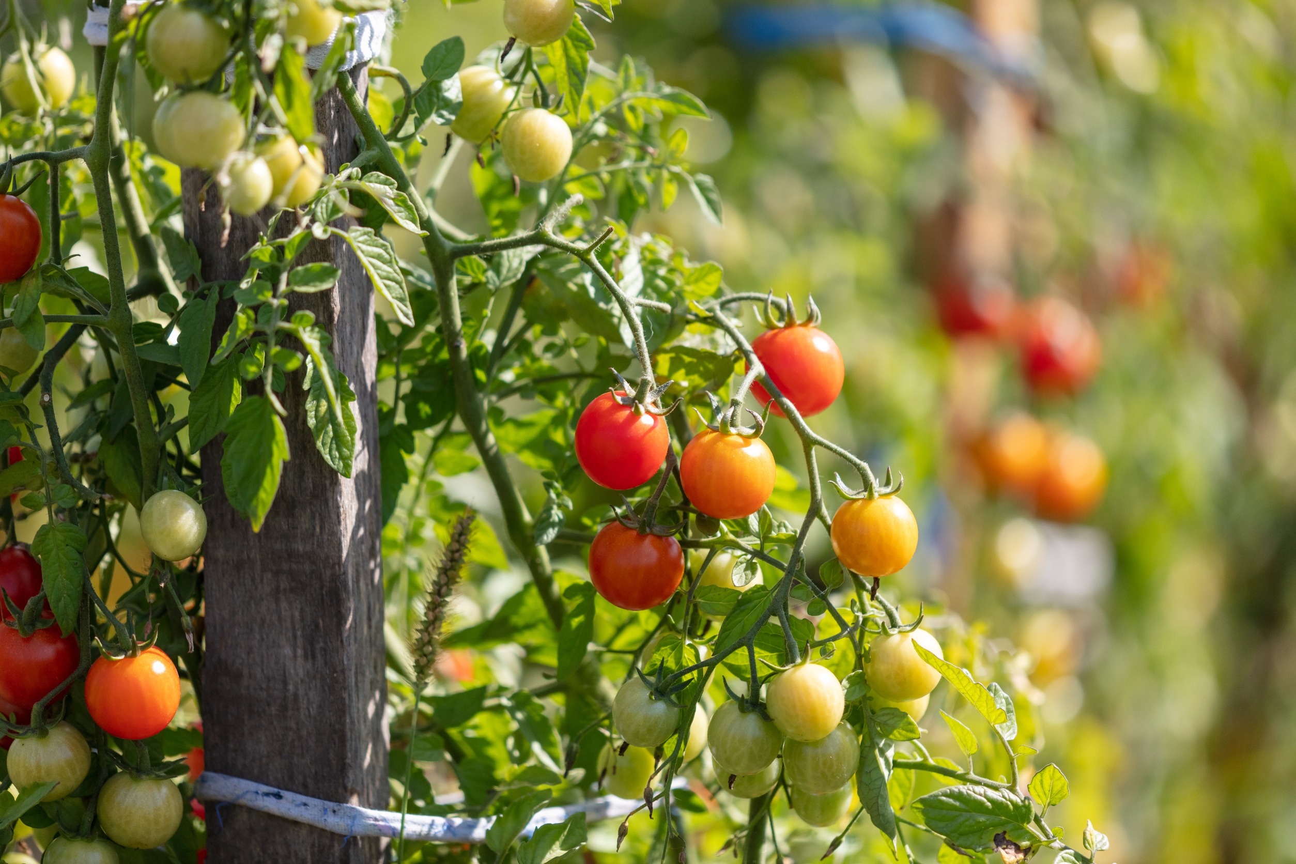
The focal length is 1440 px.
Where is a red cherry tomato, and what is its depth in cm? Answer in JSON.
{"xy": [635, 566], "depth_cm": 45.1}
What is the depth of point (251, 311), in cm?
42.2
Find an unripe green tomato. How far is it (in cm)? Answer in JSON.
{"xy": [197, 129], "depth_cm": 38.2}
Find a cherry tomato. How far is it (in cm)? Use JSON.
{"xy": [800, 367], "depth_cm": 47.3}
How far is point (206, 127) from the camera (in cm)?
38.2
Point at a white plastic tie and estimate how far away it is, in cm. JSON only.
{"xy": [385, 818], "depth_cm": 48.2}
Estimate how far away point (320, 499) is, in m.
0.474
